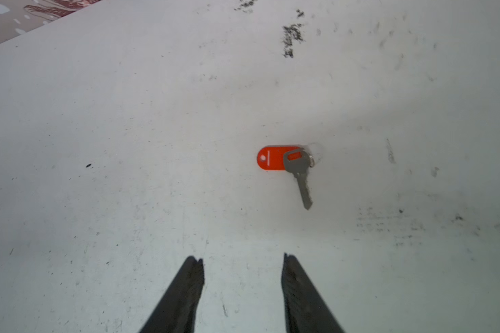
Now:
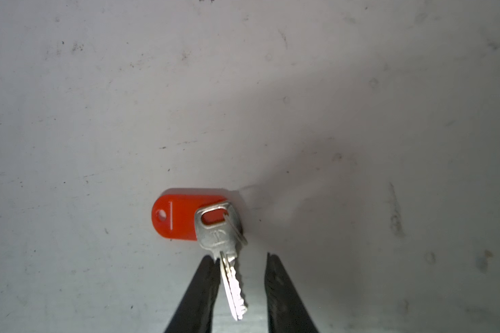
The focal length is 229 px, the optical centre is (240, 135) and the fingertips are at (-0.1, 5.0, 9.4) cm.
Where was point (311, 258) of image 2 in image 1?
[347, 176]
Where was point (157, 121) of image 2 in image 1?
[260, 113]
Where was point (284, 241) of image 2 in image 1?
[332, 168]
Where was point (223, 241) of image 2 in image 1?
[300, 167]
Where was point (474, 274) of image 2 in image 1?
[431, 178]
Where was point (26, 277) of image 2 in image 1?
[171, 198]
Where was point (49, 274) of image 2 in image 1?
[186, 195]
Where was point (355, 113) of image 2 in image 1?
[368, 108]
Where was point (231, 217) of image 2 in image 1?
[304, 155]
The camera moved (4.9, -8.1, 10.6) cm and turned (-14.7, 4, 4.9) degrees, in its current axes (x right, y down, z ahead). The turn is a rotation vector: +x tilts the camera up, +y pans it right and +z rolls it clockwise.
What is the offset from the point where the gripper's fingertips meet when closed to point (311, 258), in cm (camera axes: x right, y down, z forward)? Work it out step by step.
Same point in image 1: (347, 176)
Lens distortion: small
With the camera's turn undone = (347, 176) rotated by (14.7, -4, -4.9) degrees = (328, 108)
Shift in y = 108 - 258 = -150 px
Pixels from centre = 108 - 135 = -27 px
Depth = (focal length * move down - pixels from centre * move ahead) / shift = (229 * (-8.1) - (-27) * 10.6) / (-150) = (-1854.9 - (-286.2)) / (-150) = -1568.7 / (-150) = 10.5 cm
Right of the camera ~ 3.2 cm
Down from the camera ~ 5.2 cm
Offset = (right, down, depth) - fingertips = (3.2, 5.2, 10.5) - (-0.1, 5.0, 9.4) = (3.3, 0.2, 1.1) cm
Would closing now pinch that exact spot? maybe
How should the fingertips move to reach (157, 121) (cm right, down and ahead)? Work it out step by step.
Same point in image 1: (260, 113)
Lens distortion: small
With the camera's turn undone = (260, 113) rotated by (14.7, -4, -4.9) degrees = (240, 50)
Shift in x = 240 - 157 = 83 px
Pixels from centre = 240 - 240 = 0 px
Depth = (focal length * move right - pixels from centre * move ahead) / shift = (229 * 4.9 - 0 * 10.6) / 83 = (1122.1 - 0) / 83 = 1122.1 / 83 = 13.5 cm
Right of the camera = (x - centre x) * depth / focal length = (157 - 240) * 13.5 / 229 = -4.9 cm
Down from the camera = (y - centre y) * depth / focal length = (121 - 135) * 13.5 / 229 = -0.8 cm
Offset = (right, down, depth) - fingertips = (-4.9, -0.8, 13.5) - (-0.1, 5.0, 9.4) = (-4.8, -5.8, 4.1) cm
Would closing now pinch that exact spot? no
